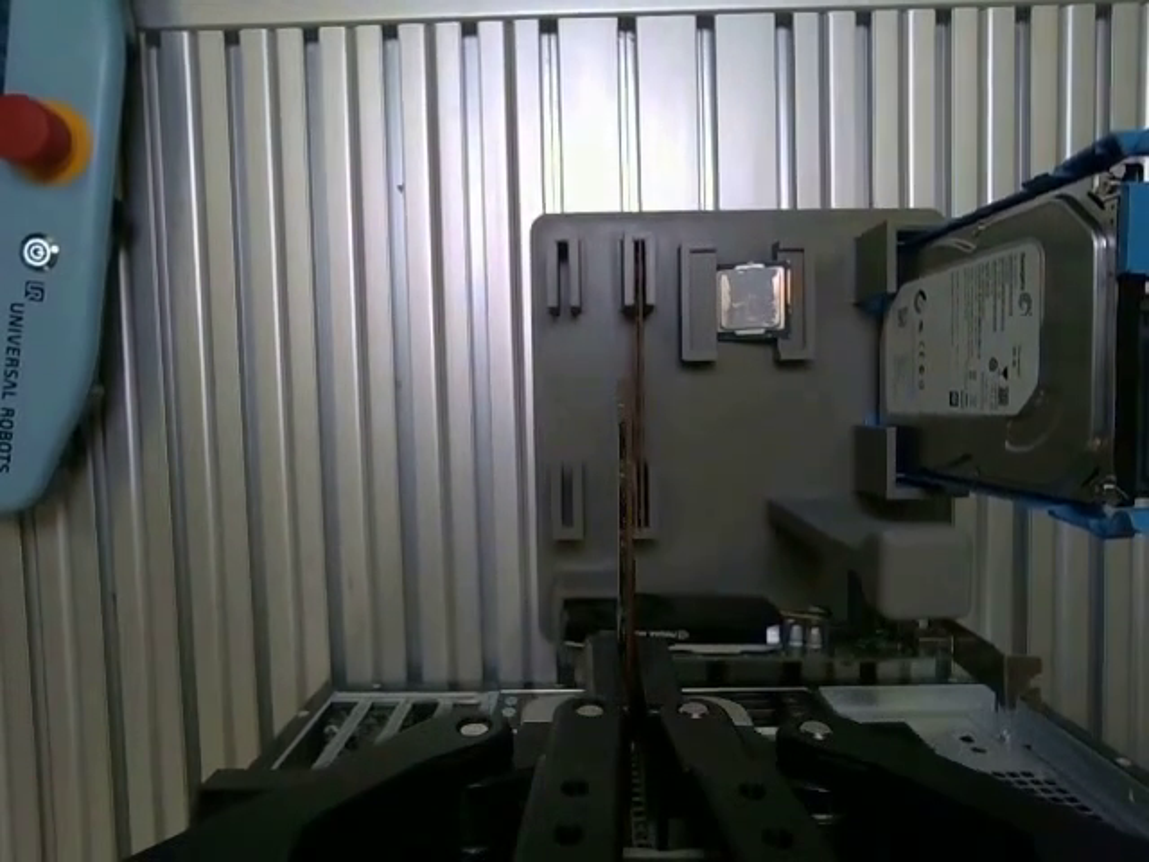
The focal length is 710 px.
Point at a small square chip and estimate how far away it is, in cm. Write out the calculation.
Pixel: (751, 302)
Edges: (754, 263), (754, 336)
Apparent span = 336 − 263 = 73 px
Actual span ≈ 3.5 cm
Depth = focal length × actual span / apparent span = 710 × 3.5 / 73 = 34.0 cm
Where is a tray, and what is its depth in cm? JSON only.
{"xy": [719, 451], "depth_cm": 35.3}
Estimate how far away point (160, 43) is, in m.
0.351
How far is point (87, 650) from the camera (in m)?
0.366
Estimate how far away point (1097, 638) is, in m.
0.366
